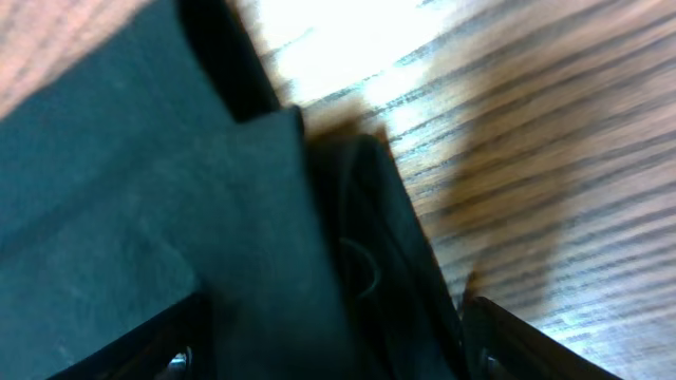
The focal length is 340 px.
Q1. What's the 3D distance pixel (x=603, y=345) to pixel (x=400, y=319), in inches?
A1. 2.1in

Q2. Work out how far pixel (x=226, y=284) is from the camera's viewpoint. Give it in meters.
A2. 0.108m

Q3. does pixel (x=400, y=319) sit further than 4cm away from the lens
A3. Yes

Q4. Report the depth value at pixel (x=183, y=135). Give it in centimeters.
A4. 10.2cm

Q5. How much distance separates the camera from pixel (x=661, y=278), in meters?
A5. 0.083m

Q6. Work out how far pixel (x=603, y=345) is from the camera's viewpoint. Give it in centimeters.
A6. 9.2cm

